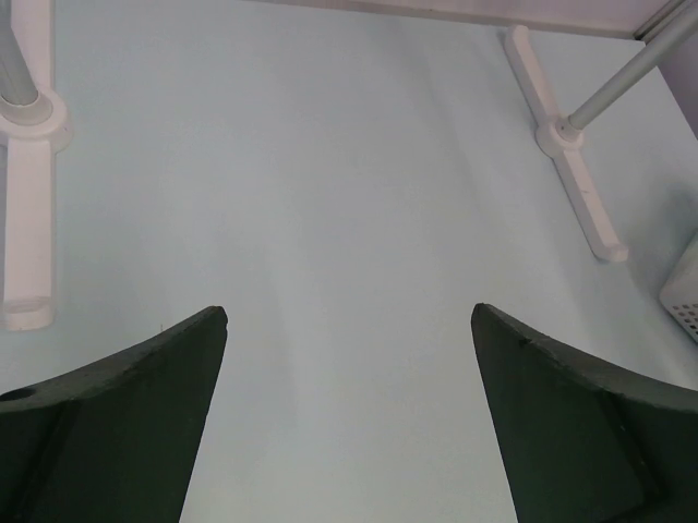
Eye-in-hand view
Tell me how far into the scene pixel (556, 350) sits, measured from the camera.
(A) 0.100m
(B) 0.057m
A
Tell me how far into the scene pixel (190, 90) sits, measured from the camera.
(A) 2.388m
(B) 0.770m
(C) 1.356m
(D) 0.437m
D
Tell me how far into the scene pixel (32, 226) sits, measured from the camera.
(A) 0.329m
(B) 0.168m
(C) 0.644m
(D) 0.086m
A
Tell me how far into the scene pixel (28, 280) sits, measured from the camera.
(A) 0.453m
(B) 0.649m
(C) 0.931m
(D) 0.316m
D
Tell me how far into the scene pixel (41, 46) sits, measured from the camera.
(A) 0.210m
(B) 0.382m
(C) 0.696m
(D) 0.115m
B
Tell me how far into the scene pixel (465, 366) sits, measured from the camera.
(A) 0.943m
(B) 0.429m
B
